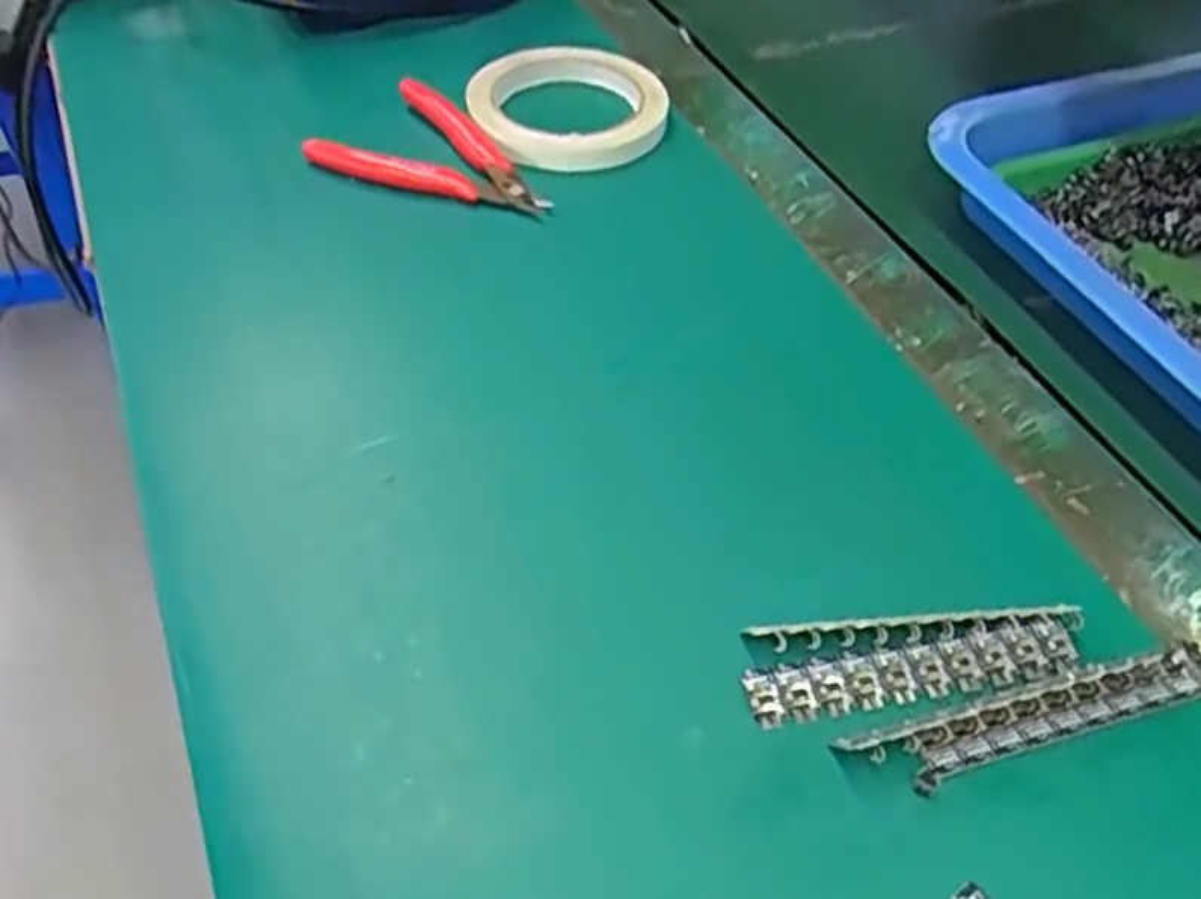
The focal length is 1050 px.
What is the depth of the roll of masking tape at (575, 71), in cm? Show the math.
Edges: (466, 109), (669, 109)
True size ≈ 11.0 cm
Size in the image = 669 − 466 = 203 px
Depth = focal length × true size / size in the image = 1050 × 11.0 / 203 = 56.9 cm
